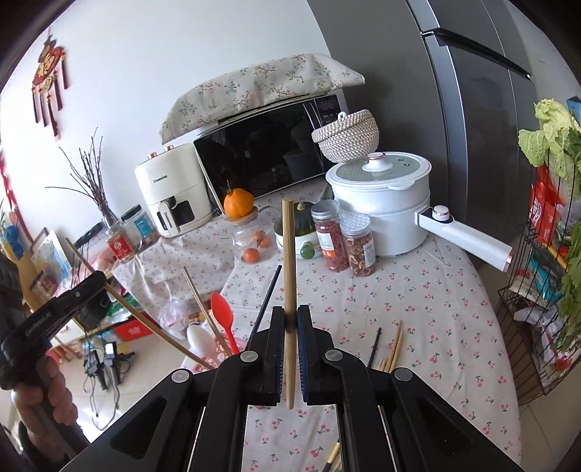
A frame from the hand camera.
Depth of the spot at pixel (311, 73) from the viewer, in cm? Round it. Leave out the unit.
46
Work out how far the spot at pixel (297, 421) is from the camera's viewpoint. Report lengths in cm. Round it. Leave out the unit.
25
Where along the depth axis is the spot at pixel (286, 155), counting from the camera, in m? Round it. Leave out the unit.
0.61
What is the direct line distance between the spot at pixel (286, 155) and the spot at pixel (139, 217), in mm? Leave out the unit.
552
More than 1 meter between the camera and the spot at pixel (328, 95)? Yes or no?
no
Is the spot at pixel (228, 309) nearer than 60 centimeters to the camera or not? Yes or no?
yes
